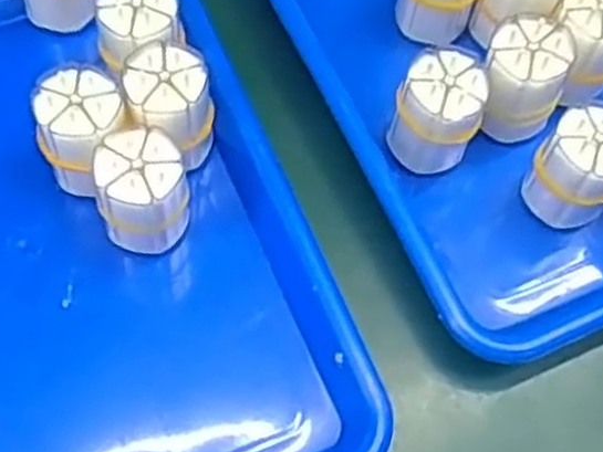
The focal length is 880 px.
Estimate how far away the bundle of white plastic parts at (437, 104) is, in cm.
42.3
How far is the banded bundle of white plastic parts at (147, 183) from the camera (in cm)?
39.7
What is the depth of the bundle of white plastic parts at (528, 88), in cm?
43.5
